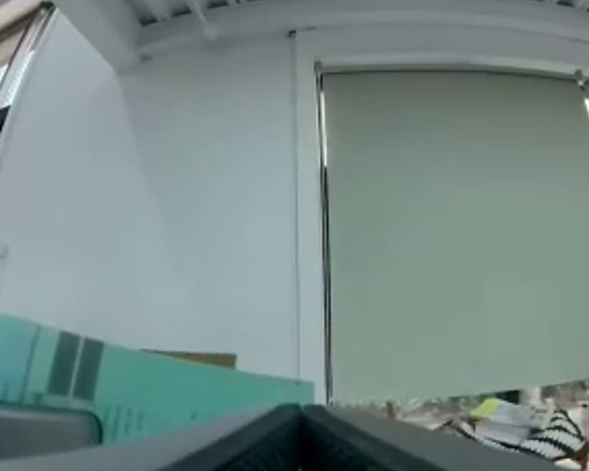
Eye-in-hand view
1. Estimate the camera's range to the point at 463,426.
0.90 meters
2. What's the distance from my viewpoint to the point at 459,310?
1.37 meters
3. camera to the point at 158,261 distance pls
1.46 meters
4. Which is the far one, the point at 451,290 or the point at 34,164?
the point at 34,164
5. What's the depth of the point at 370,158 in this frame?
1.62 meters
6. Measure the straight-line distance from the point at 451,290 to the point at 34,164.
2.70 meters
